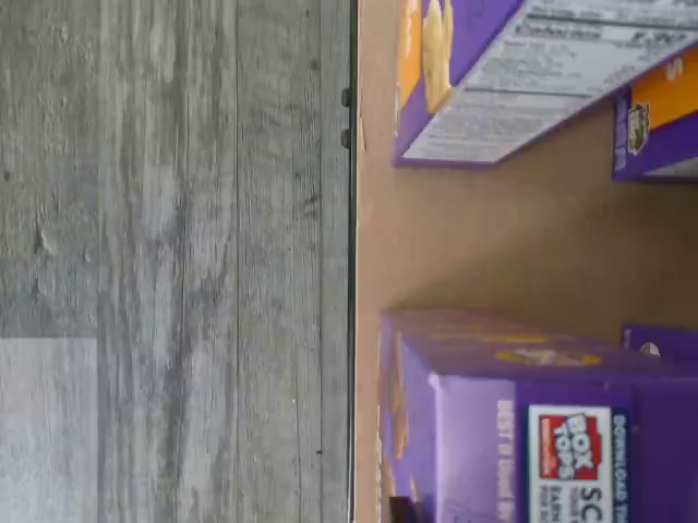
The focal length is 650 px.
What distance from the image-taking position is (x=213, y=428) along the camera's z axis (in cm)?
37.0

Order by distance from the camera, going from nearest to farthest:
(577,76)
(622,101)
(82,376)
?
(577,76) < (622,101) < (82,376)

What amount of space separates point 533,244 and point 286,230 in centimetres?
13.9

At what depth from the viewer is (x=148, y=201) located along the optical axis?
1.202 ft

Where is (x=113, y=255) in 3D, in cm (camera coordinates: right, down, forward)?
(-13.5, -1.0, 36.5)

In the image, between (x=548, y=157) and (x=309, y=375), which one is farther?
(x=309, y=375)

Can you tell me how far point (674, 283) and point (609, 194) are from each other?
53 millimetres

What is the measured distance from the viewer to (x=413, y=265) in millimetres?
309

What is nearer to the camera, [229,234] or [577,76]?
[577,76]

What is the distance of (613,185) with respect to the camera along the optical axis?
0.312m

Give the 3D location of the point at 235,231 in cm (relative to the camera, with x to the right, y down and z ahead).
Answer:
(-7.0, -2.4, 37.1)

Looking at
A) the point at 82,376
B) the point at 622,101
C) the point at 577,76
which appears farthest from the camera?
the point at 82,376

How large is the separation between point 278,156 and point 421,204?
104 millimetres

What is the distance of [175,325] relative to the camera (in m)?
0.368

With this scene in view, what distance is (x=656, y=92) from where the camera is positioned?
0.899 feet

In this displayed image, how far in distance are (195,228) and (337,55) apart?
0.417 feet

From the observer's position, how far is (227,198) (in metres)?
0.370

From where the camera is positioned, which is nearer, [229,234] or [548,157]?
[548,157]

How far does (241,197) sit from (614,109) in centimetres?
19.9

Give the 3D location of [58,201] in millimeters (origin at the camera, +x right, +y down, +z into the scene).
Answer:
(-164, -40, 362)

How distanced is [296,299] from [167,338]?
74mm

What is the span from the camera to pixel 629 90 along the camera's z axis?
295 mm

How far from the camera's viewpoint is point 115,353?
0.365m
